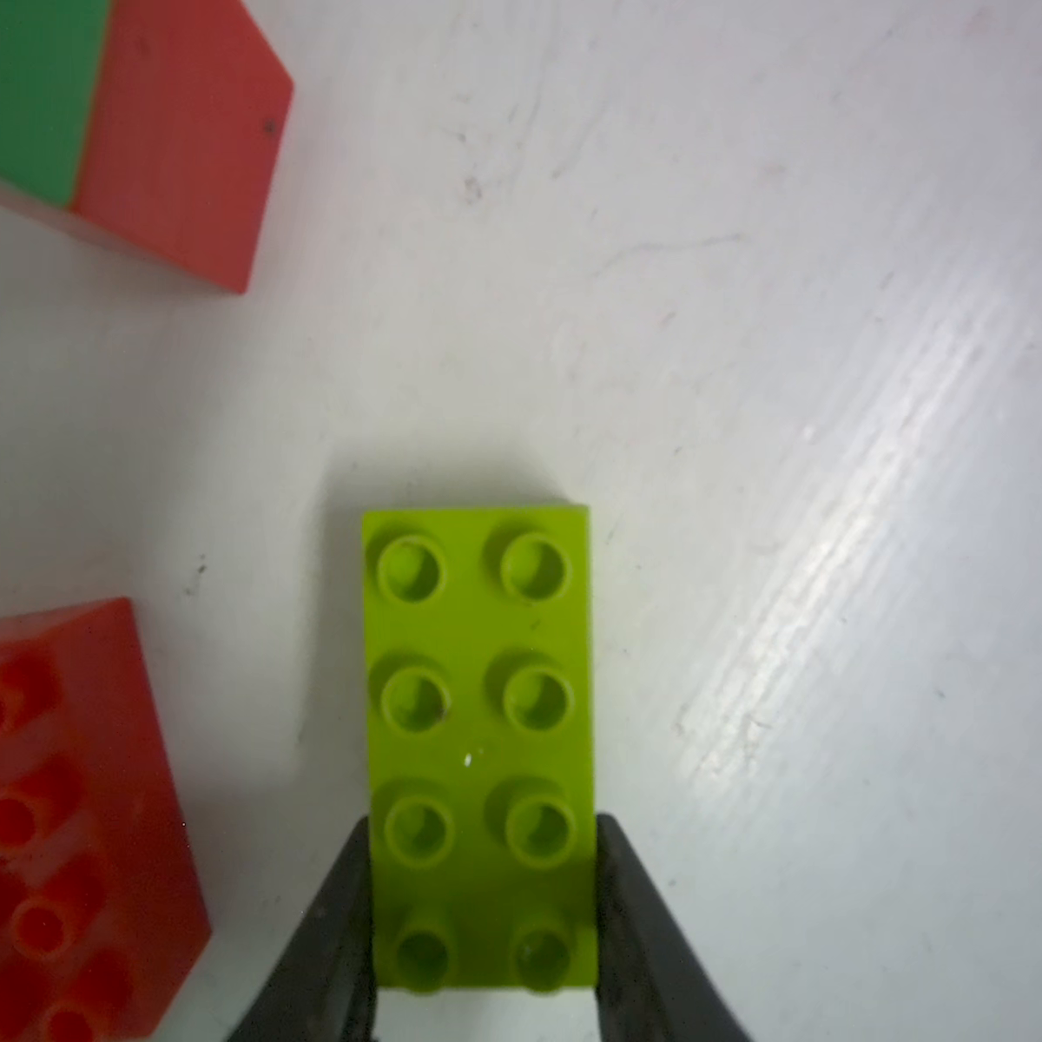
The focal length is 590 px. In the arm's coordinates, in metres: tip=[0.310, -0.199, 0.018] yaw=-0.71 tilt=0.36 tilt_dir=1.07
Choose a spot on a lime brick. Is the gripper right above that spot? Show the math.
Lime brick: at (479, 702)
Spot straight below the gripper: (493, 843)
Gap right in the image ≈ -0.002 m
Gap up in the image ≈ 0.026 m
Image right, in the arm's axes = (cos(yaw), sin(yaw)) = (cos(-0.71), sin(-0.71)) = (0.758, -0.652)
Image up, in the arm's axes = (-sin(yaw), cos(yaw)) = (0.652, 0.758)
Move = gap right × image right + gap up × image up = -0.002 × (0.758, -0.652) + 0.026 × (0.652, 0.758) = (0.015, 0.021) m
New position = tip + move = (0.310, -0.199) + (0.015, 0.021) = (0.325, -0.178) m
Distance to move = √(0.015² + 0.021²) = 0.026 m
Lined up (within 0.02 m)? 0.026 ≥ 0.02, so no
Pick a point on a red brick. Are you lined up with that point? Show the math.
Red brick: at (27, 812)
Spot straight below the gripper: (493, 843)
Gap right in the image ≈ -0.070 m
Gap up in the image ≈ 0.010 m
Image right, in the arm's axes = (cos(yaw), sin(yaw)) = (cos(-0.71), sin(-0.71)) = (0.758, -0.652)
Image up, in the arm's axes = (-sin(yaw), cos(yaw)) = (0.652, 0.758)
Move = gap right × image right + gap up × image up = -0.070 × (0.758, -0.652) + 0.010 × (0.652, 0.758) = (-0.047, 0.053) m
New position = tip + move = (0.310, -0.199) + (-0.047, 0.053) = (0.263, -0.146) m
Distance to move = √((-0.047)² + 0.053²) = 0.071 m
Lined up (within 0.02 m)? 0.071 ≥ 0.02, so no
